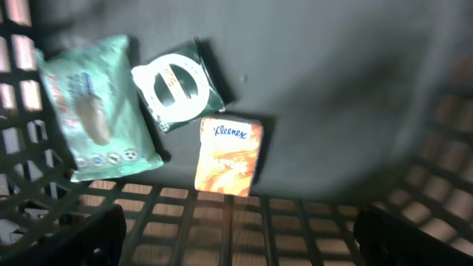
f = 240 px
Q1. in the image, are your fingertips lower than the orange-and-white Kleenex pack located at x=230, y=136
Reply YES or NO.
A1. YES

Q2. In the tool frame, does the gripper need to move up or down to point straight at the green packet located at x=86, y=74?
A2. up

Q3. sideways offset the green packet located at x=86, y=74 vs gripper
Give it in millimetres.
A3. 123 left

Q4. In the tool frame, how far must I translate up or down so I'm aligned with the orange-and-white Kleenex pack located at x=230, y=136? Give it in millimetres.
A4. 24 down

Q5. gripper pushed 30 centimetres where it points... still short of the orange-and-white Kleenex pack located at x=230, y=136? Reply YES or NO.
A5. NO

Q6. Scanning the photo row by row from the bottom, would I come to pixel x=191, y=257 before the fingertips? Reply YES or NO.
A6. YES

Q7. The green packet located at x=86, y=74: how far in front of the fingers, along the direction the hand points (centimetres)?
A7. 12.2

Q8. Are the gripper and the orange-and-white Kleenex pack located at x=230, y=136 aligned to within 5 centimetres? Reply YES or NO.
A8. YES

